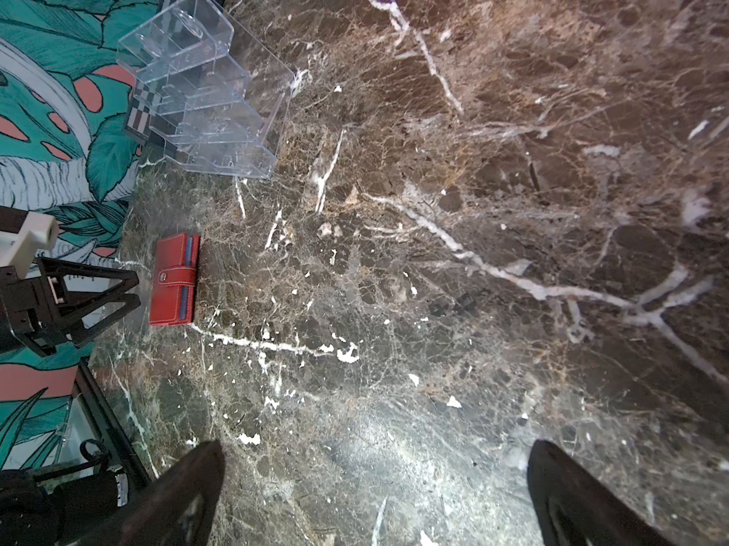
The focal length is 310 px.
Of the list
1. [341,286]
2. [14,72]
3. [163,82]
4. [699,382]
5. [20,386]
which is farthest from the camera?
[20,386]

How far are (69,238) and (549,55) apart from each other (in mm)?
717

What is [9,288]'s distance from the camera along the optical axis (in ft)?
0.931

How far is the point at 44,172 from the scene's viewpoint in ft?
1.656

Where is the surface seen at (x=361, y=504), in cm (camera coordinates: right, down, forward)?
(-0.2, 14.9, 20.7)

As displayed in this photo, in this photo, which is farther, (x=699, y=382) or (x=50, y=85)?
(x=50, y=85)

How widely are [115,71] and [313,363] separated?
0.626 metres

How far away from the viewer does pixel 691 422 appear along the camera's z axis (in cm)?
12.4

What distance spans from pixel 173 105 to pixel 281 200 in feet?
0.584

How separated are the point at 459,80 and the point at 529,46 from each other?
4.4cm

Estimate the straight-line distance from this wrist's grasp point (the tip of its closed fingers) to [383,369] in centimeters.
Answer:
11.9

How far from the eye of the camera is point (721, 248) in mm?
127

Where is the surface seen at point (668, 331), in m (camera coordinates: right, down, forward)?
(0.136, 0.024, 0.133)

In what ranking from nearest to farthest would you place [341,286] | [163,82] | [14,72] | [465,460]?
[465,460]
[341,286]
[163,82]
[14,72]

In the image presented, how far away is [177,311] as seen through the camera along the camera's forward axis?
14.56 inches

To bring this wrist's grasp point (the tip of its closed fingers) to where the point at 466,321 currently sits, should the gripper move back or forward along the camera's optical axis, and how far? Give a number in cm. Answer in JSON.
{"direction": "forward", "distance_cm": 9.1}

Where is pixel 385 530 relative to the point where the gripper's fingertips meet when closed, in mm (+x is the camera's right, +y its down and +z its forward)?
(11, 103, 100)

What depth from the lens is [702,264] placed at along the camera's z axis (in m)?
0.130

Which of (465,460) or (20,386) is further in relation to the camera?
(20,386)

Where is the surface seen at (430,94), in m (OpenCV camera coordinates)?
(0.048, -0.120, 0.224)

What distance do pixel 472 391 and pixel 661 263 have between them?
0.108 m

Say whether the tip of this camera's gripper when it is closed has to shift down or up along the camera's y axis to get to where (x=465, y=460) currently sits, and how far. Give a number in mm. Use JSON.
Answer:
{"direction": "down", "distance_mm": 48}

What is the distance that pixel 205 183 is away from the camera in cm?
40.6

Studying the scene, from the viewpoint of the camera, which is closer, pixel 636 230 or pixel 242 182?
pixel 636 230

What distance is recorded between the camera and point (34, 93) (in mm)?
481

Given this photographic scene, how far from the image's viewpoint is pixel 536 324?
0.536 ft

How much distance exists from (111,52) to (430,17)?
1.936 ft
